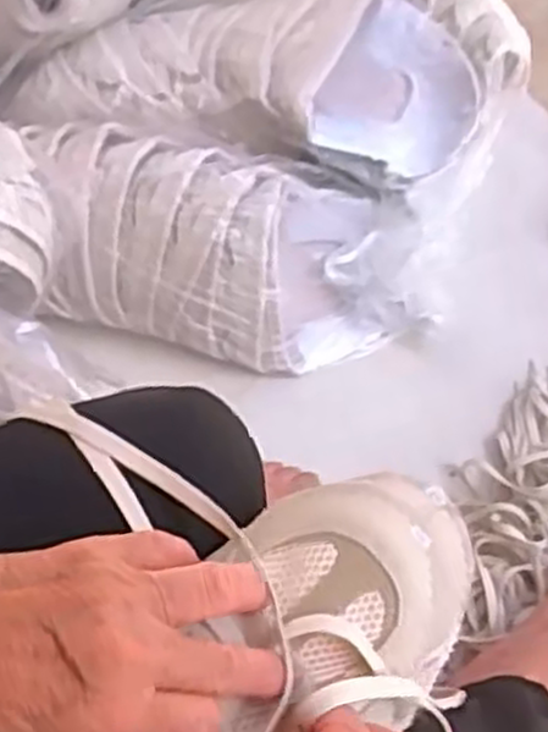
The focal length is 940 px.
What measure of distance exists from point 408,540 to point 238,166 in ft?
1.606

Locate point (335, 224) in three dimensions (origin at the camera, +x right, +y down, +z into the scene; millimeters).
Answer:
(52, -123, 865)

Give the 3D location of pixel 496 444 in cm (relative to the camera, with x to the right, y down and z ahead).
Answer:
(20.4, 7.6, 88.5)

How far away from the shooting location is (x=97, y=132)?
802mm

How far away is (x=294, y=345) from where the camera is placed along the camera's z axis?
0.866 meters

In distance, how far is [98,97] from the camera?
0.838m

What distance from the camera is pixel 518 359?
0.922 metres

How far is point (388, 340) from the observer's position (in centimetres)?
90.9

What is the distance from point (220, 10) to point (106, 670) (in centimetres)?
73.8

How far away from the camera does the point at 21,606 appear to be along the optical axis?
0.977ft

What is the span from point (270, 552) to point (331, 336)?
54.7cm

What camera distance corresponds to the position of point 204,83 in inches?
33.05

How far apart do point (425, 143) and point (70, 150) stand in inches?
11.96

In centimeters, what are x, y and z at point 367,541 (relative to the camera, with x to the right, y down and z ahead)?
(3.7, 7.1, 36.9)

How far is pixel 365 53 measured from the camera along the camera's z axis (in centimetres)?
88.4

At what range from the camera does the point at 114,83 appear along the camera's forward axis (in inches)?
33.02
